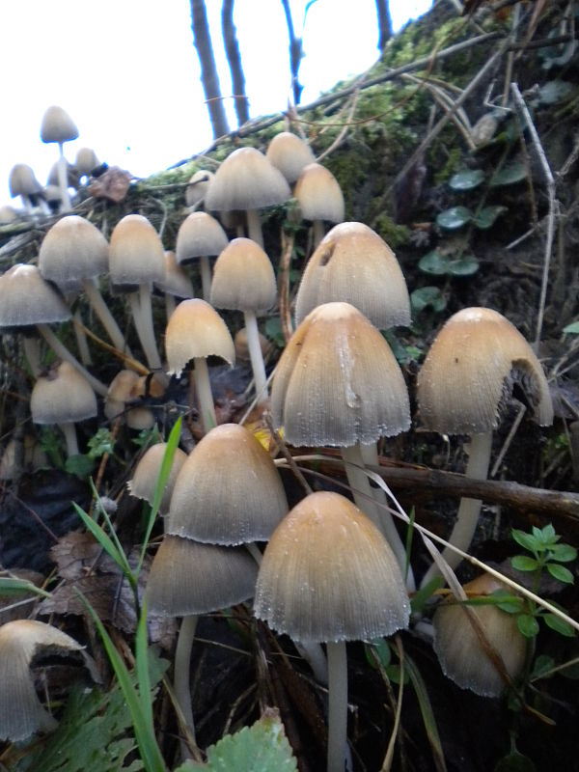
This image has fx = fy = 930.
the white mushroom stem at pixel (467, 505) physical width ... 0.2 inches
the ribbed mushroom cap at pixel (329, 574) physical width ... 1.3 inches
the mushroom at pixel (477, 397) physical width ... 1.3 inches
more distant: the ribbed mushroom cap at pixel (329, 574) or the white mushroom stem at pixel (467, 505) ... The white mushroom stem
